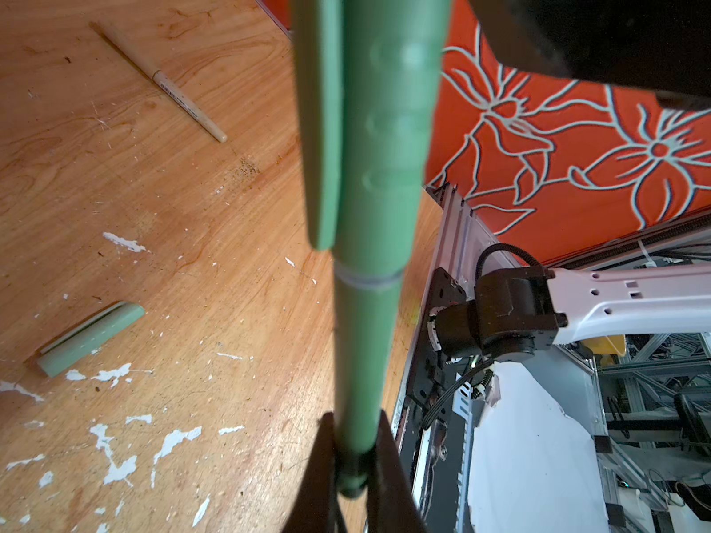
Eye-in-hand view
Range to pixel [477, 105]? approximately 49.7 cm
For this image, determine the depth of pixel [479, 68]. approximately 46.0 cm
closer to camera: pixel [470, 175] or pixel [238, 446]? pixel [238, 446]
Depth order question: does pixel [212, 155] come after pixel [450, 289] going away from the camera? no
